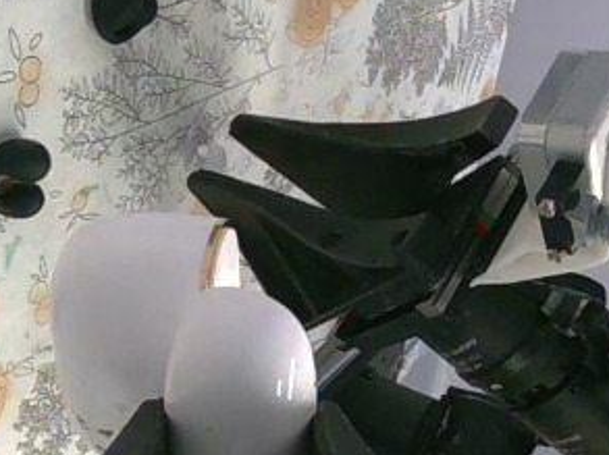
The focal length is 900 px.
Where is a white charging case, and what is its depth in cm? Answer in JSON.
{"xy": [154, 320], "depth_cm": 14.0}
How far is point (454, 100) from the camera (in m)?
0.69
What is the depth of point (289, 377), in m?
0.13
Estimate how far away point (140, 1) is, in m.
0.30
